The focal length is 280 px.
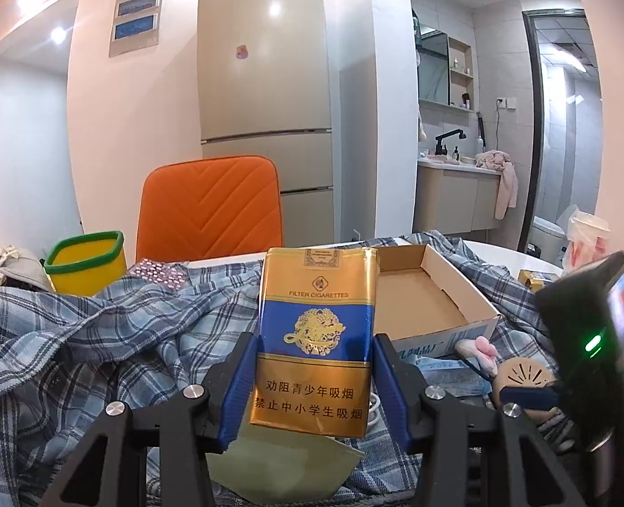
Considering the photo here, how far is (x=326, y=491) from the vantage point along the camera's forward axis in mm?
115

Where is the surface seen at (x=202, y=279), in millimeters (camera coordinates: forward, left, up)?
(401, 170, -38)

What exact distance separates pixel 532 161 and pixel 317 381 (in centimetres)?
210.9

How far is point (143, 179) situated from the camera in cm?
132.3

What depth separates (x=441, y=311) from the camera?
0.312 meters

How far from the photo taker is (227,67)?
836 mm

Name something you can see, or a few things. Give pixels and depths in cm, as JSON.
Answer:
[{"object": "plaid cloth", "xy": [88, 327], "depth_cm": 17.3}, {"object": "gold-and-blue cigarette pack", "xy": [317, 345], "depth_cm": 11.0}]

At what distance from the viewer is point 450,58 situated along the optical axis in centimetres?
144.5

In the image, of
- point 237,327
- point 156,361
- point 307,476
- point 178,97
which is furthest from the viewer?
point 178,97

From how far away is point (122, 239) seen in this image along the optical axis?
14.22 inches

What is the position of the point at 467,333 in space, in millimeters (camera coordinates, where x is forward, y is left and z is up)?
(231, -152, -76)

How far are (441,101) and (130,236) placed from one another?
2253mm

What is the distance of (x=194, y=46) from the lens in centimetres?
110.5

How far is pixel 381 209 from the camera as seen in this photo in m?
1.329

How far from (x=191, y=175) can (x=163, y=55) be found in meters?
1.228

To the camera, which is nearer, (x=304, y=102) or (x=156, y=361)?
(x=156, y=361)

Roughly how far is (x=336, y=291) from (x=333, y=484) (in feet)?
0.381
